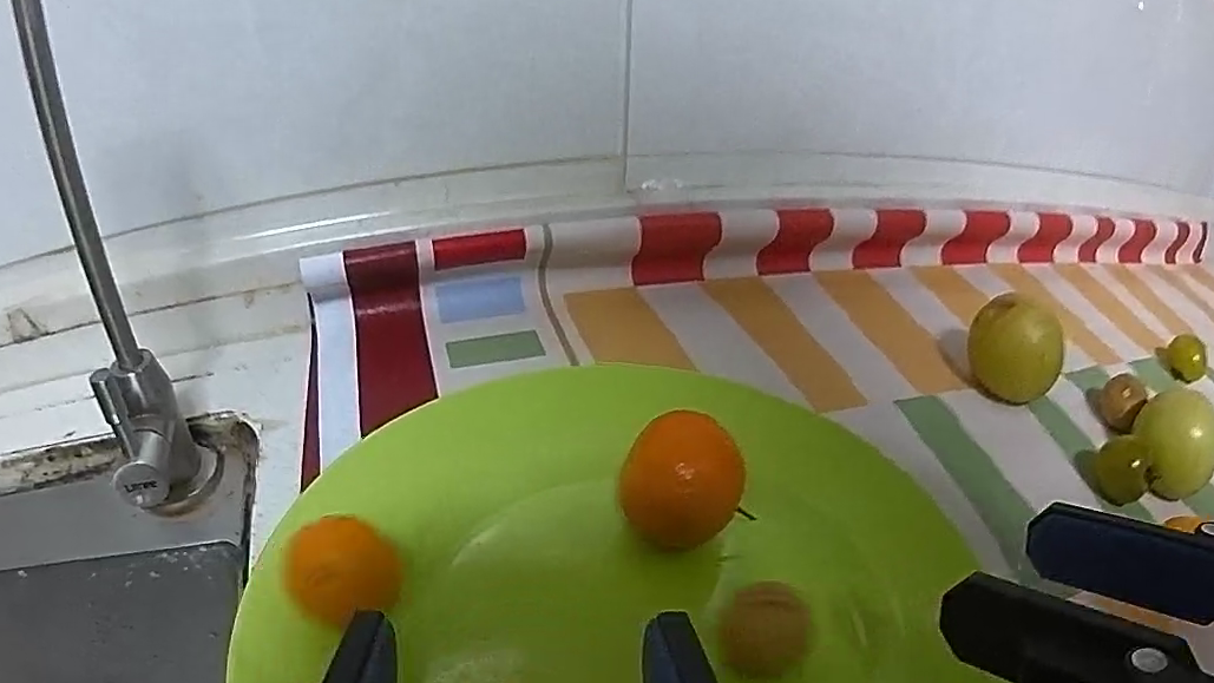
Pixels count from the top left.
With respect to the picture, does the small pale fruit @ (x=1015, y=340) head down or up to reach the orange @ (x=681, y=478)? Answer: down
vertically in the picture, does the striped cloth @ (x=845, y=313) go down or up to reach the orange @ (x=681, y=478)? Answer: down
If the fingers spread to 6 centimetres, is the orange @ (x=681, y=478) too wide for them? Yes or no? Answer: no
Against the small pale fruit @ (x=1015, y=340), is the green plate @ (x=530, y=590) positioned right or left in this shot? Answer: left
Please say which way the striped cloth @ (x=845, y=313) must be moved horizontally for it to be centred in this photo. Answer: left
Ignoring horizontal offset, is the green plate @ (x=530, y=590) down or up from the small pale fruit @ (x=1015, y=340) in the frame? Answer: down
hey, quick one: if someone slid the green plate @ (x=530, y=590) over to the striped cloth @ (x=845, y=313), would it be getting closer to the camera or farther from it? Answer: farther
